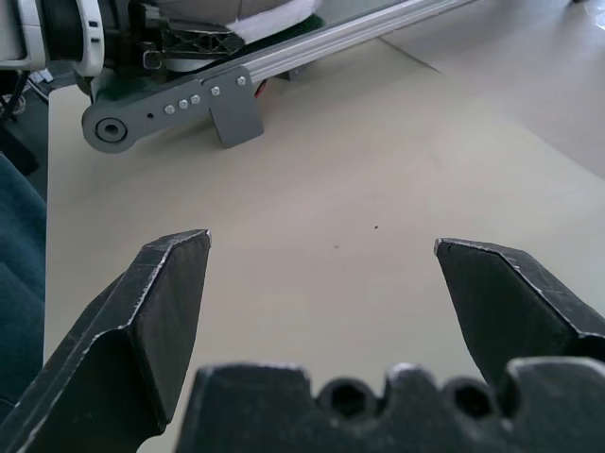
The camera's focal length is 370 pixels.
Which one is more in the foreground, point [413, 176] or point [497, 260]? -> point [497, 260]
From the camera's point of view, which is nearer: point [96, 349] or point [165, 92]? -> point [96, 349]
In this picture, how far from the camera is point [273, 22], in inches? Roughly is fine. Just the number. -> 12
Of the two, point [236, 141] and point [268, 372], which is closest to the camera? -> point [268, 372]
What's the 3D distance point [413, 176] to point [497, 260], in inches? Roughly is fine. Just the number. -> 9
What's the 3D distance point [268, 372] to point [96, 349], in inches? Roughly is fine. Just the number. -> 1
